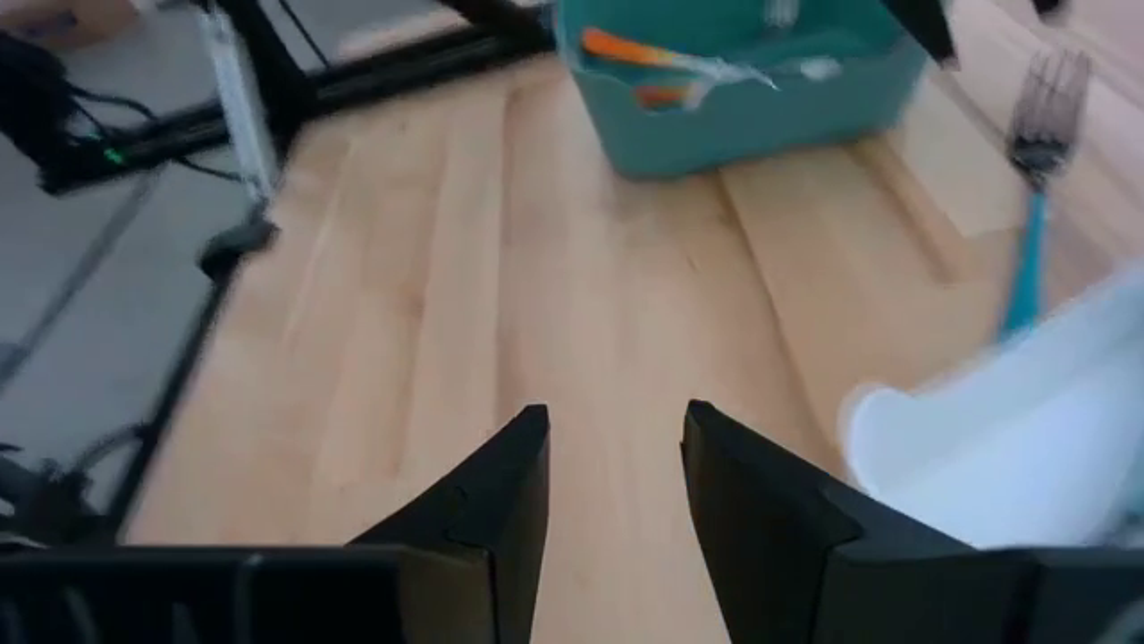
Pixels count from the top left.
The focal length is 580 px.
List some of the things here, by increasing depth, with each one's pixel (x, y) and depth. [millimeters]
white bowl: [1037, 440], 202 mm
teal plastic bin: [883, 65], 297 mm
fork with blue handle: [1043, 133], 297 mm
orange handled utensil: [596, 42], 380 mm

